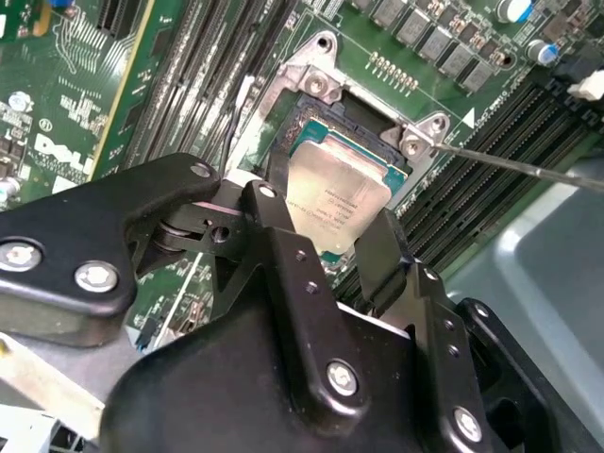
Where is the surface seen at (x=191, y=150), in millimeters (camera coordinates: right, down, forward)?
(-46, -31, 158)

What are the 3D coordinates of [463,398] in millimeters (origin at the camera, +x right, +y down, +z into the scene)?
(32, 34, 72)

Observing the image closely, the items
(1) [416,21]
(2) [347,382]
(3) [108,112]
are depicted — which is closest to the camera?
(2) [347,382]

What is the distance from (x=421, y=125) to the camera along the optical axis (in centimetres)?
15.2

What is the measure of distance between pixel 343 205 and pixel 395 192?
0.076 ft

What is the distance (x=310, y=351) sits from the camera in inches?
2.49

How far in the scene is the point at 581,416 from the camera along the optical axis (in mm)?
119

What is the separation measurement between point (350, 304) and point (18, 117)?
0.177m

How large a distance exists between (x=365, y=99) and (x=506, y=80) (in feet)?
0.179

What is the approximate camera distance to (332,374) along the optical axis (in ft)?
0.202

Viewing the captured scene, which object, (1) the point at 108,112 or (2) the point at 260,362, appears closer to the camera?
(2) the point at 260,362

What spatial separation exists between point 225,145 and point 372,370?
0.113 meters

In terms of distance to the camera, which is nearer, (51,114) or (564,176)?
(564,176)

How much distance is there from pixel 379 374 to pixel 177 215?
2.46 inches

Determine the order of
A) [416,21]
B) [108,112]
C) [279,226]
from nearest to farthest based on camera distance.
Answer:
[279,226]
[416,21]
[108,112]

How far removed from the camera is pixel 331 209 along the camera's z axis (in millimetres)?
152

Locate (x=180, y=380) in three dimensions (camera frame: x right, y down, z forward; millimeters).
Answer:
(-18, 23, 55)

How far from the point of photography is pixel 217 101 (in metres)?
0.147

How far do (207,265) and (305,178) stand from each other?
8.2 cm

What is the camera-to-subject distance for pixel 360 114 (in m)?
0.150

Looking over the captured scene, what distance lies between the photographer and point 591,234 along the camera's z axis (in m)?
0.146

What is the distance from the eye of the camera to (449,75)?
140 millimetres

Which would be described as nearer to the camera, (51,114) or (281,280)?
(281,280)
